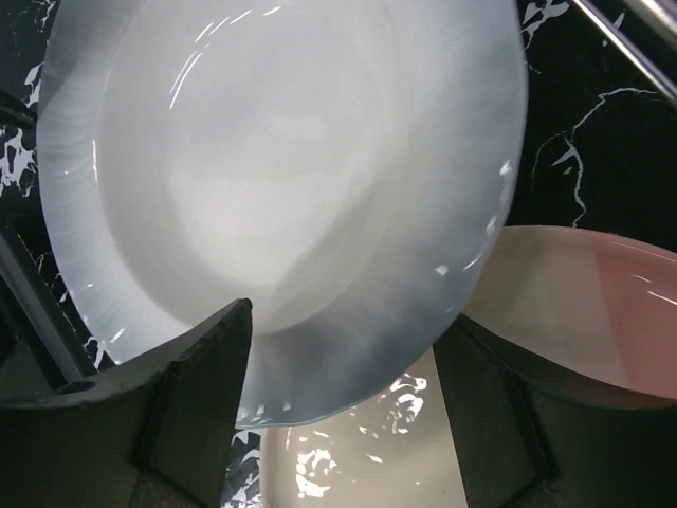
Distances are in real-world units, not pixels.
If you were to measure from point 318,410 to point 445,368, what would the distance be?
0.044 meters

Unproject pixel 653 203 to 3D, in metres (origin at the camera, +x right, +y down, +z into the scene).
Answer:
(0.100, -0.018, 0.132)

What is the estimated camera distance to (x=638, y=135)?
0.434ft

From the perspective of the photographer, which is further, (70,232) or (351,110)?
(70,232)

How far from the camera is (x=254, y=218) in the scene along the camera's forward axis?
182 millimetres

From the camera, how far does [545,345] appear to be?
0.458ft

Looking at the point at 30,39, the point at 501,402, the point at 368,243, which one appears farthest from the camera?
the point at 30,39

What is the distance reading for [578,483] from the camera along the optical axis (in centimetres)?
6.1

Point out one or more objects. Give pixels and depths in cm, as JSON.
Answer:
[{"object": "peach plate", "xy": [549, 297], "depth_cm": 13.6}]

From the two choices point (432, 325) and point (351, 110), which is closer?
point (432, 325)

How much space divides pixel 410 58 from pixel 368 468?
156 mm

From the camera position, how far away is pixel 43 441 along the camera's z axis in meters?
0.050

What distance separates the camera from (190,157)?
194mm

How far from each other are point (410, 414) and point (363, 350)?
0.046 metres

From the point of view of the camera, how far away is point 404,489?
6.46 inches

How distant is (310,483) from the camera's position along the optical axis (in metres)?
0.180

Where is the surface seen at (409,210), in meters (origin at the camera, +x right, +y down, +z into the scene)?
(0.021, -0.015, 0.132)

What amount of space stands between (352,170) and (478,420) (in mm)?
100
